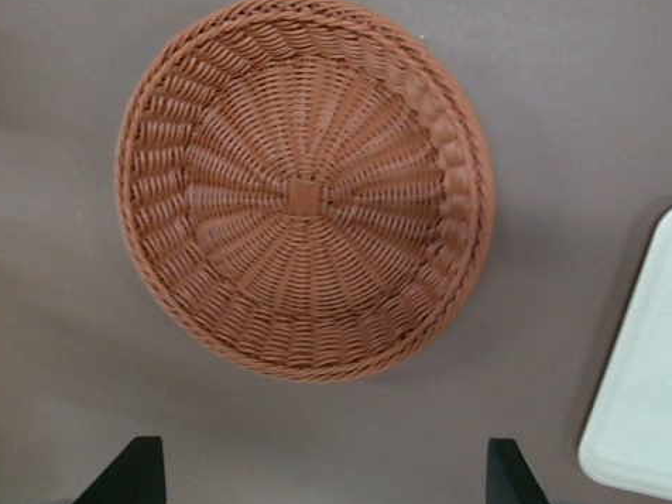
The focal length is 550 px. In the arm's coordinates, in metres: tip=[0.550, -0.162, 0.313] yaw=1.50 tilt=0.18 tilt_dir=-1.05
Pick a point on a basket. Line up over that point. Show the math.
Basket: at (305, 175)
Going straight down, the gripper lands at: (409, 236)
Error right in the picture ≈ -0.085 m
Error up in the picture ≈ 0.049 m
Picture right, in the arm's axes = (cos(yaw), sin(yaw)) = (cos(1.50), sin(1.50)) = (0.071, 0.997)
Picture up, in the arm's axes = (-sin(yaw), cos(yaw)) = (-0.997, 0.071)
Move = error right × picture right + error up × picture up = -0.085 × (0.071, 0.997) + 0.049 × (-0.997, 0.071) = (-0.055, -0.081) m
Target = tip + move = (0.550, -0.162) + (-0.055, -0.081) = (0.495, -0.243) m
Distance to move = √((-0.055)² + (-0.081)²) = 0.098 m
Already lined up (within 0.02 m)? 0.098 ≥ 0.02, so no
